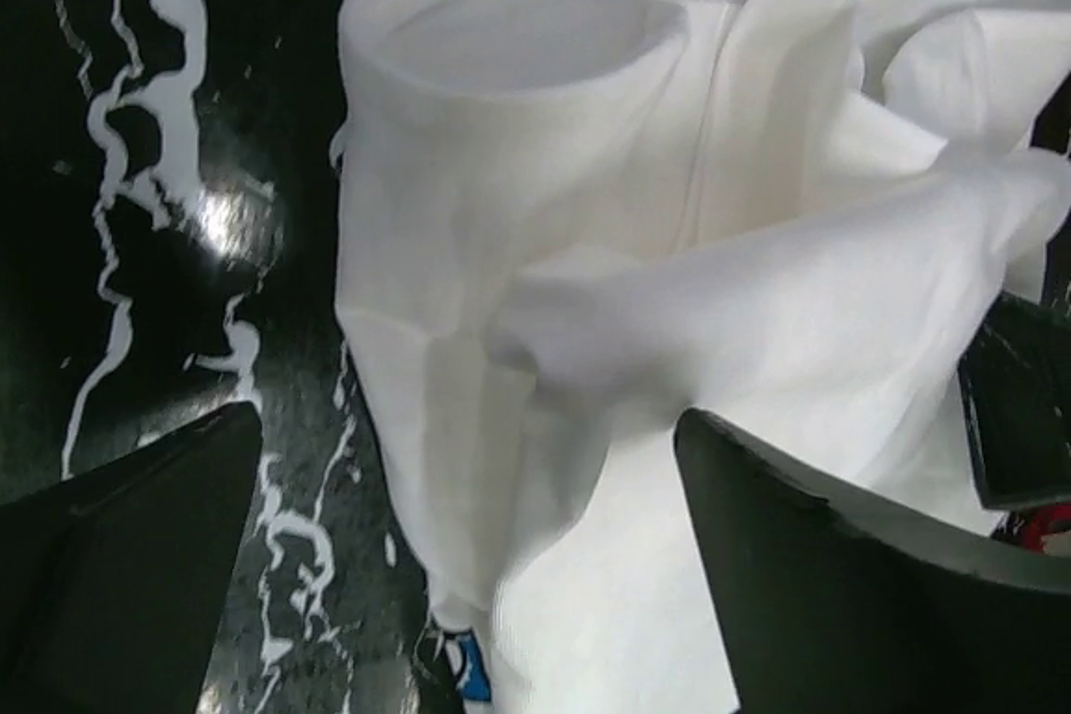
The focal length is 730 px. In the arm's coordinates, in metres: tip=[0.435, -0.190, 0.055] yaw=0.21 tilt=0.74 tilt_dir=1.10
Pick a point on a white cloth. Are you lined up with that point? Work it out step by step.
White cloth: at (685, 149)
Where the gripper would land if lowered straight down: (412, 387)
Gap right in the image ≈ 0.073 m
Gap up in the image ≈ 0.054 m
Image right, in the arm's axes = (cos(yaw), sin(yaw)) = (cos(0.21), sin(0.21)) = (0.978, 0.208)
Image up, in the arm's axes = (-sin(yaw), cos(yaw)) = (-0.208, 0.978)
Move = gap right * image right + gap up * image up = 0.073 * (0.978, 0.208) + 0.054 * (-0.208, 0.978) = (0.060, 0.068) m
Goal = tip + move = (0.435, -0.190) + (0.060, 0.068) = (0.495, -0.122) m
Distance to move = sqrt(0.060^2 + 0.068^2) = 0.091 m
Lined up (within 0.02 m)? 0.091 >= 0.02, so no
